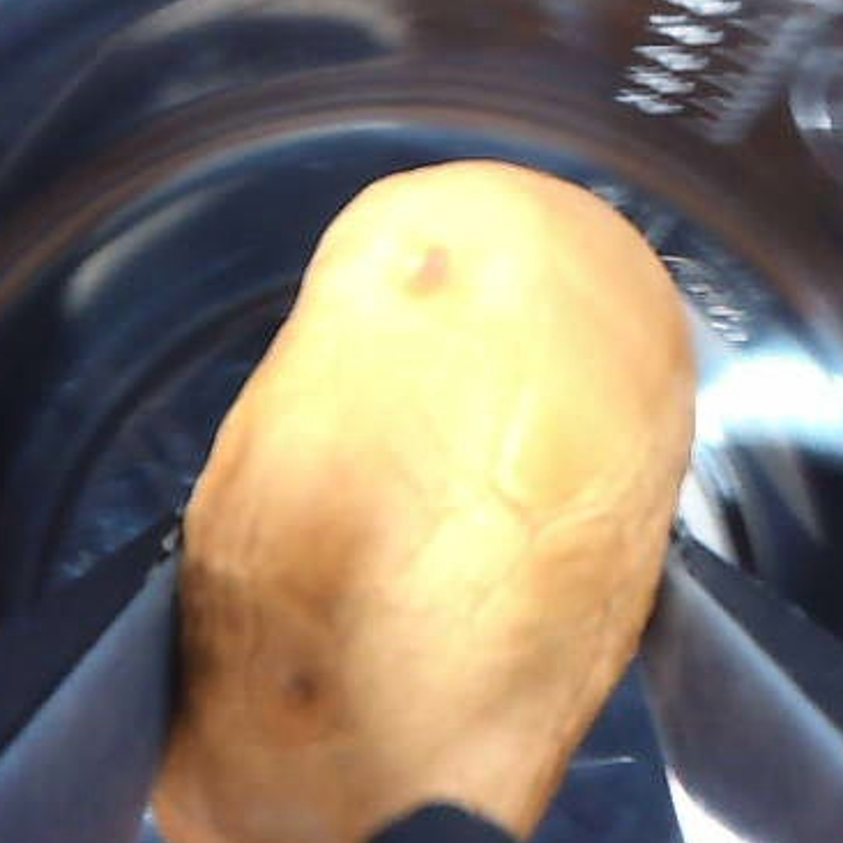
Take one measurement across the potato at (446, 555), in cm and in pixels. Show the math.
True size ≈ 4.8 cm
Endpoints: (208, 460), (640, 633)
Size in pixels = sqrt((640 - 208)^2 + (633 - 460)^2) = 465 px
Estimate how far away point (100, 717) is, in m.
0.093
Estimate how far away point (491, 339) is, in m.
0.098
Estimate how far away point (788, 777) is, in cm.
9.7
